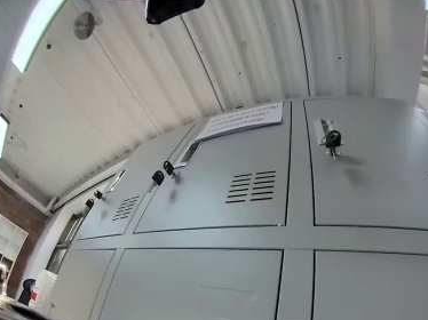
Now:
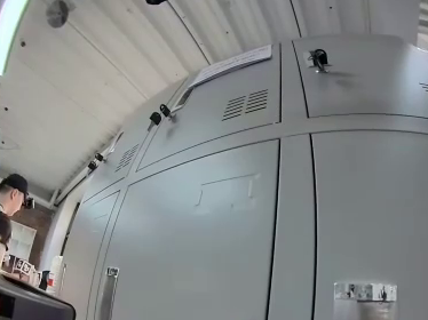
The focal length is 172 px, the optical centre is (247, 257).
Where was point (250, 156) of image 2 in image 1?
[250, 265]
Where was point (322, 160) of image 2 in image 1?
[321, 290]
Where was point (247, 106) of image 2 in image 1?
[253, 191]
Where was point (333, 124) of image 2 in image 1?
[339, 239]
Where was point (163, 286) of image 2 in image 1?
out of view
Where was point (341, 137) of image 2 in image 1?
[344, 261]
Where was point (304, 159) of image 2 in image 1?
[305, 285]
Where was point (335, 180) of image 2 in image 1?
[331, 316]
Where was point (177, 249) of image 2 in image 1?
out of view
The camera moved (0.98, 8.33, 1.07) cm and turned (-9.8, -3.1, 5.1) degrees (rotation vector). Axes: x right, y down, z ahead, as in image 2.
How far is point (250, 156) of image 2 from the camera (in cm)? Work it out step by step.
Same point in image 1: (250, 265)
Lens distortion: too large to triangulate
Estimated depth ≈ 16.5 cm
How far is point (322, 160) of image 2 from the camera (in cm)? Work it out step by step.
Same point in image 1: (321, 290)
Lens distortion: too large to triangulate
Estimated depth ≈ 13.4 cm
